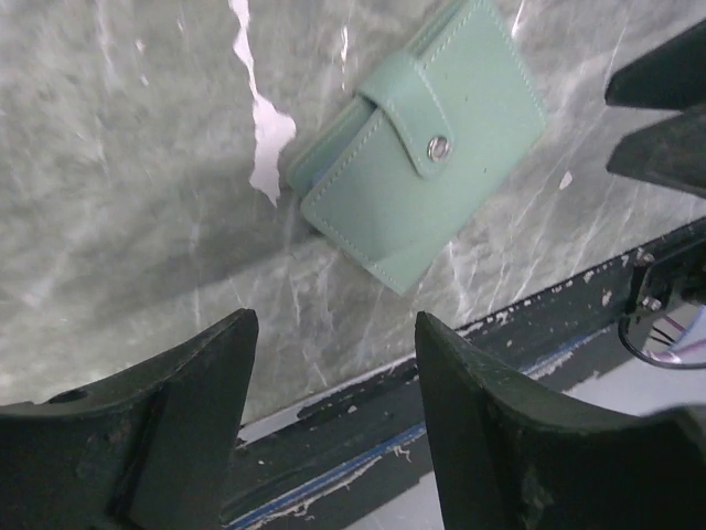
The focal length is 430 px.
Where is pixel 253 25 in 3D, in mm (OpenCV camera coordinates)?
(-32, -78, 138)

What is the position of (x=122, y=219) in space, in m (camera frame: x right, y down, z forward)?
(-0.076, -0.016, 0.143)

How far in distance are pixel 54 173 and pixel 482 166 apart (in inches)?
6.14

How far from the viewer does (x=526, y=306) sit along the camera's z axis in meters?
0.279

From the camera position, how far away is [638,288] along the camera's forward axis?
0.333 metres

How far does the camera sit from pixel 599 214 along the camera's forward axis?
27.8cm

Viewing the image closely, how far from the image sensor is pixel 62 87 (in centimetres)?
12.1

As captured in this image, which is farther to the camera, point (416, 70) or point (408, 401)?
point (408, 401)

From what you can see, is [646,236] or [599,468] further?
[646,236]

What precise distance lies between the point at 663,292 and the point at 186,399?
391mm

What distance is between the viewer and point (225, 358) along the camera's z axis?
0.121 m

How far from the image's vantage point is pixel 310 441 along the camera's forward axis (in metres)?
0.231

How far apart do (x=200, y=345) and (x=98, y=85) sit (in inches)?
3.24

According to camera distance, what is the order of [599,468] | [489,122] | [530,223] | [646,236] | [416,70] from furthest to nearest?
[646,236] > [530,223] > [489,122] > [416,70] > [599,468]

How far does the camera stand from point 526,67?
173 mm

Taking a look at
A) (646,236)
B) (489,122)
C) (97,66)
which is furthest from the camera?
(646,236)

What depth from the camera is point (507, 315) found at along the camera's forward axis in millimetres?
273

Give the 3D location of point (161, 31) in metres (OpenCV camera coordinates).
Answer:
(-0.056, -0.070, 0.127)

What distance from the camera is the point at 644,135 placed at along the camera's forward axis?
14.2cm

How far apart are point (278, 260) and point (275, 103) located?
0.199ft

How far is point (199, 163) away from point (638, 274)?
12.97 inches

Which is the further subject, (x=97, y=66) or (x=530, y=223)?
(x=530, y=223)

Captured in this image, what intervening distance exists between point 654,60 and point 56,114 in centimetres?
21.9
